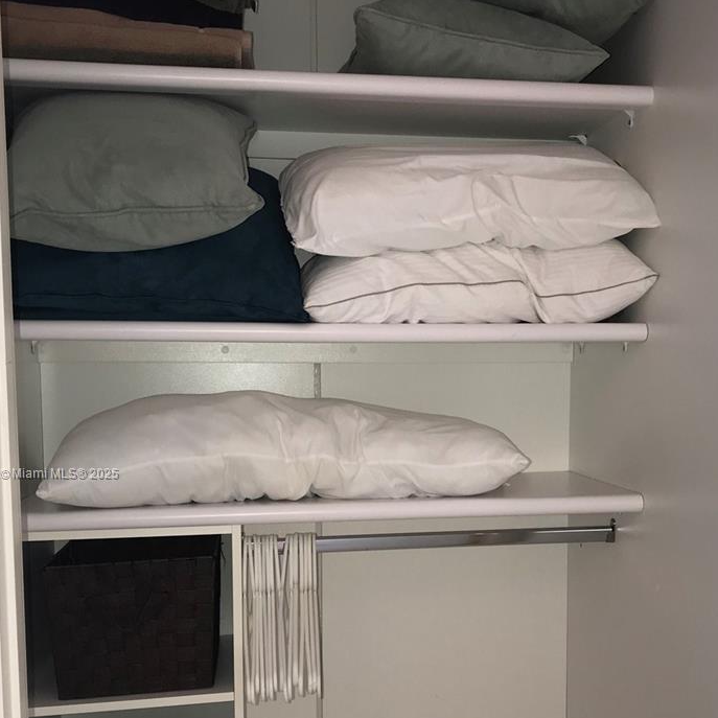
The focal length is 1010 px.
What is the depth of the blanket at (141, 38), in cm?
173.0
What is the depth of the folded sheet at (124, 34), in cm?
173.0
